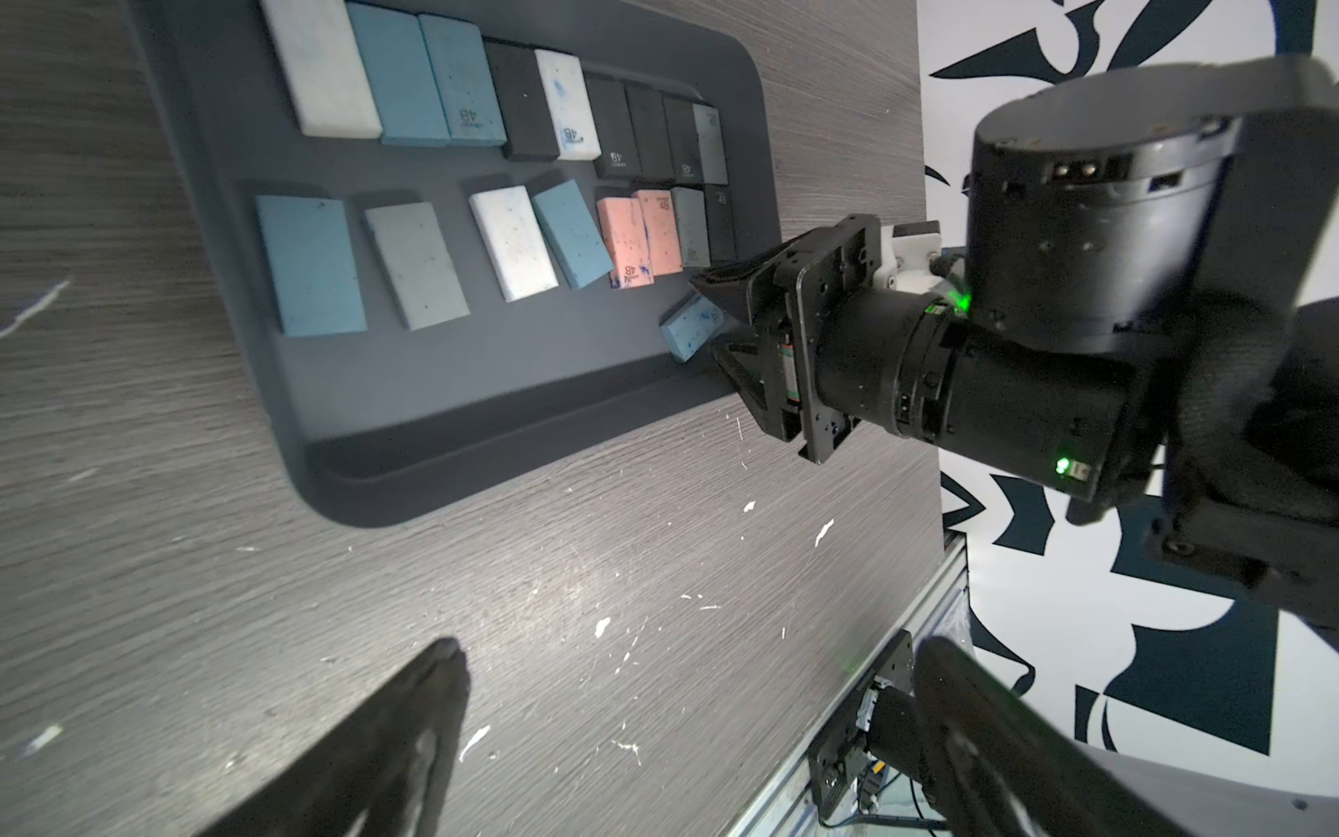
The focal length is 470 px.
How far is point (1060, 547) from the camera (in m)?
0.61
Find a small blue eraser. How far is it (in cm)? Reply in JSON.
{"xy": [388, 33], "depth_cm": 17.9}
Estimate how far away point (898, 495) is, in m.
0.54
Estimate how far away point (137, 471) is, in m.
0.15
